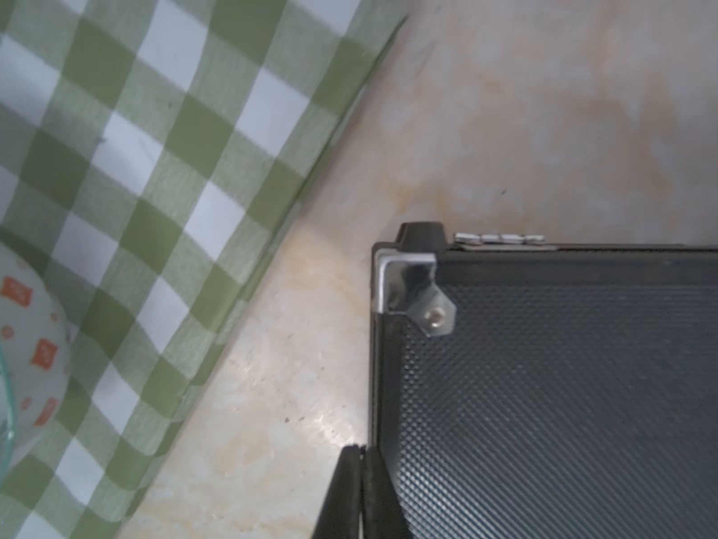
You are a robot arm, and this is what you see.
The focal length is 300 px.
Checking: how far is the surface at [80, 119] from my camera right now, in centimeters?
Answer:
Close to 10.8 cm.
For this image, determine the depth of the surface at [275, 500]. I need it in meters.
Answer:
I'd estimate 0.165 m.
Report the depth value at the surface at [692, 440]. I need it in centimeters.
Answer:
The surface at [692, 440] sits about 11.1 cm away.
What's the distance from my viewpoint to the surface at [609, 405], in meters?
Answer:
Somewhere near 0.107 m.
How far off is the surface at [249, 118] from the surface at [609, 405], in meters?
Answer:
Around 0.158 m.
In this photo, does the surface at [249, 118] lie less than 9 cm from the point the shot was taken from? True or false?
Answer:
false
